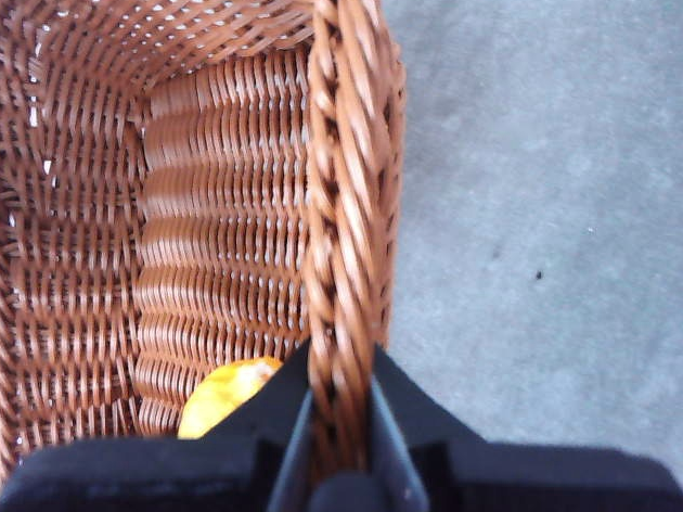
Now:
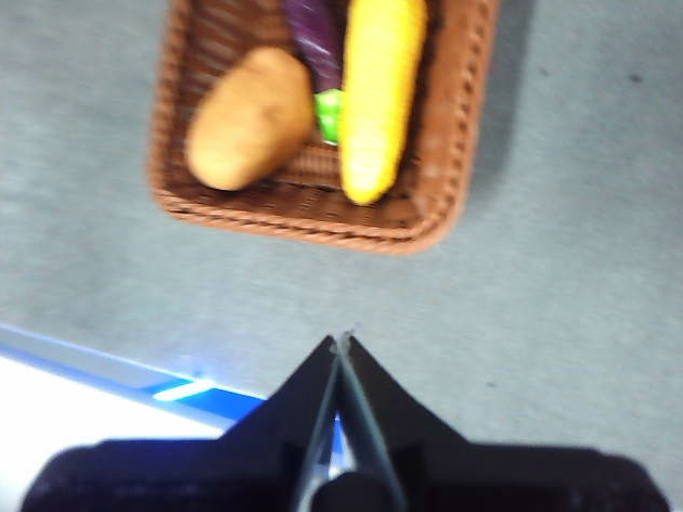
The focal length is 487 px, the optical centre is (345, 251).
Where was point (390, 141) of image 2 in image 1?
out of view
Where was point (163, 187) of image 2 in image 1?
hidden
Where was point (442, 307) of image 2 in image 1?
out of view
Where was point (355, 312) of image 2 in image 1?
out of view
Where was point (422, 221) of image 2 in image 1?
out of view
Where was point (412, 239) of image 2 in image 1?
out of view
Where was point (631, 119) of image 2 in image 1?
out of view
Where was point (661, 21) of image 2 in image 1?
out of view
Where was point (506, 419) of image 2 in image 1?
out of view
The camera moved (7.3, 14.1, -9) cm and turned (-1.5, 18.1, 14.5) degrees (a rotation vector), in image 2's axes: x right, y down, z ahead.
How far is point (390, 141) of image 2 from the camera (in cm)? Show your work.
In image 1: out of view, so can't triangulate
Estimated depth ≈ 28.9 cm
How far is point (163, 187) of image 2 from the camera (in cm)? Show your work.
In image 1: hidden, so can't triangulate
Estimated depth ≈ 30.1 cm
